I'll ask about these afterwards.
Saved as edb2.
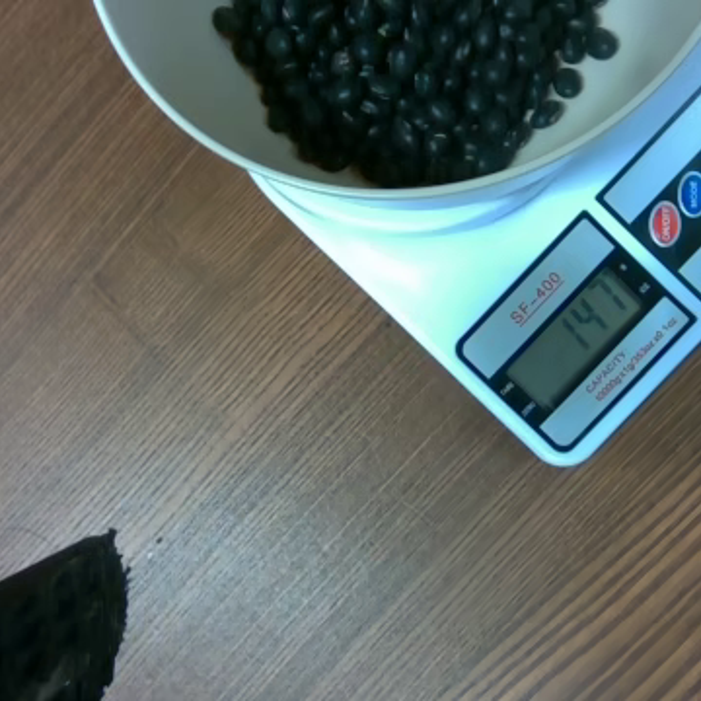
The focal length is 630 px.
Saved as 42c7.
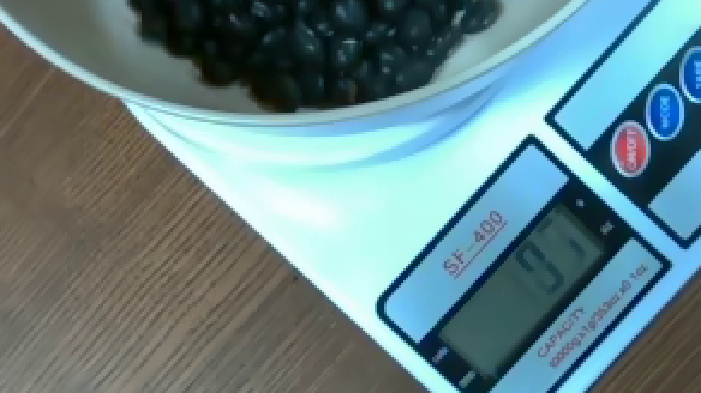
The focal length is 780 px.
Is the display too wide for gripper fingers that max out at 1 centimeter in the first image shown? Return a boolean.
true
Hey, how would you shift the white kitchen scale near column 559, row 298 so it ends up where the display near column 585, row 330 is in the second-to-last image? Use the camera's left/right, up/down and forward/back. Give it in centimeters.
0.9 centimeters right, 1.1 centimeters down, 0.0 centimeters forward
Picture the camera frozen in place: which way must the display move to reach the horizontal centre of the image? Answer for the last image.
left
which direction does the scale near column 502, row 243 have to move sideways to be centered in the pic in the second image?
left
